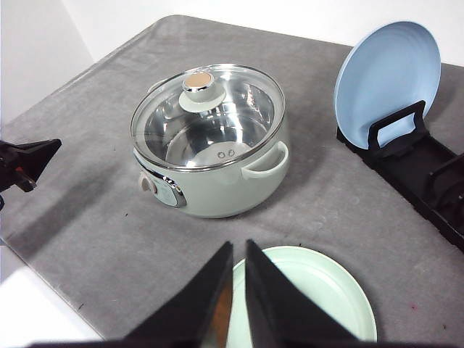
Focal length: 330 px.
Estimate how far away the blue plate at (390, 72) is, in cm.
53.5
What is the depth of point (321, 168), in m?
0.570
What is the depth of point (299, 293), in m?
0.079
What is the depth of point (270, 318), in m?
0.070
